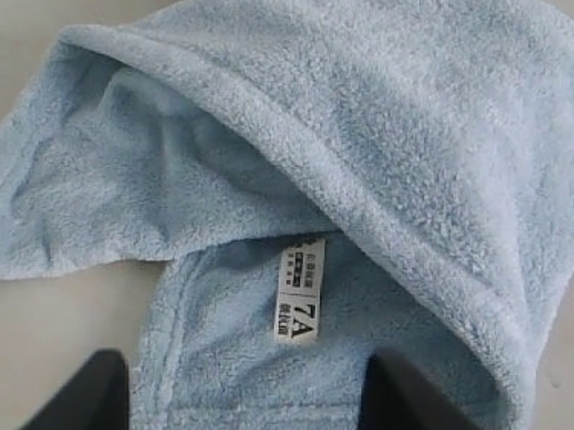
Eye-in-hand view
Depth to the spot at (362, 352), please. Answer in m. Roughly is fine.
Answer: 0.35 m
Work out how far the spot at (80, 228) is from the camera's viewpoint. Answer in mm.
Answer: 400 mm
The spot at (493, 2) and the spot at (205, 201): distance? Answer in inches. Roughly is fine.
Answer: 7 in
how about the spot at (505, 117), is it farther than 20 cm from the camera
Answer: yes
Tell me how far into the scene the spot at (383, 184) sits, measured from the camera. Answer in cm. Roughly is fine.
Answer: 33 cm
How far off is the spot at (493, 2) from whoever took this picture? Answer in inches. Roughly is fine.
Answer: 15 in
